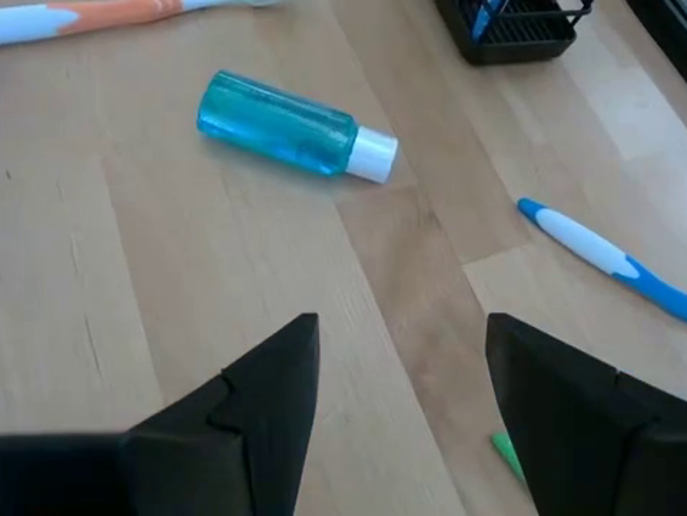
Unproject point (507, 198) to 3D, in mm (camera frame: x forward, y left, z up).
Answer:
(243, -87, 32)

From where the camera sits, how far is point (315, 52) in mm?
256

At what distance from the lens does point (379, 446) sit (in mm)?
181

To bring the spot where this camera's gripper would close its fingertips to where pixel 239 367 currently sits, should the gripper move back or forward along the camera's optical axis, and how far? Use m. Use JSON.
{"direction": "back", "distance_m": 0.032}

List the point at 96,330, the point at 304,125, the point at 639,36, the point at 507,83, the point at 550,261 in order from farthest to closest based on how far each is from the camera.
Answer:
the point at 639,36 → the point at 507,83 → the point at 550,261 → the point at 304,125 → the point at 96,330

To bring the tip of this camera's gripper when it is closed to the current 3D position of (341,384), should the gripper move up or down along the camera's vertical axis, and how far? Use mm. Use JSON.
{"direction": "down", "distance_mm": 33}

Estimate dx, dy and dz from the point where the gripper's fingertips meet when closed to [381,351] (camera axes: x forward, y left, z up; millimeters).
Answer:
(87, 0, -22)

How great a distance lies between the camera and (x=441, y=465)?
0.18 metres

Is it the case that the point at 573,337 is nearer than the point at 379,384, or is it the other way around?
the point at 379,384

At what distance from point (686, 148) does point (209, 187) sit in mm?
299

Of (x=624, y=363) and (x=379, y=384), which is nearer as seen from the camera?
(x=379, y=384)

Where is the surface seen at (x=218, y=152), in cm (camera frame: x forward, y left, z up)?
(21.8, 5.8, 4.9)

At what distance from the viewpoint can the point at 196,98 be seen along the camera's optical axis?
22.8cm

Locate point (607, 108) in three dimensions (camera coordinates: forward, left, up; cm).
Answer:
(28.9, -17.1, 9.7)

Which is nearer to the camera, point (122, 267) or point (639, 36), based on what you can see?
point (122, 267)

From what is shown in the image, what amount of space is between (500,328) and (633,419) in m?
0.04

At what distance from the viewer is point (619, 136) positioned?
0.922 feet

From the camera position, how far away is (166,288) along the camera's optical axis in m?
0.19

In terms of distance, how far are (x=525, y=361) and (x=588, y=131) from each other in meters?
0.25

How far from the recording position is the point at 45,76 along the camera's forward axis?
0.708ft

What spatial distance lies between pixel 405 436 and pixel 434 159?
0.14 m

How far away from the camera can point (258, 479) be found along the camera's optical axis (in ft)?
0.21

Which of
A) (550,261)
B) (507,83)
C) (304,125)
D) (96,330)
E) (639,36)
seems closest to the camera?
(96,330)

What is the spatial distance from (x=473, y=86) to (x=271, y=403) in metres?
0.25

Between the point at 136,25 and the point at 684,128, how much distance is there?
0.34 m

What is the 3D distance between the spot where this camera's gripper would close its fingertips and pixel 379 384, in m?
0.09

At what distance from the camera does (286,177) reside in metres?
0.22
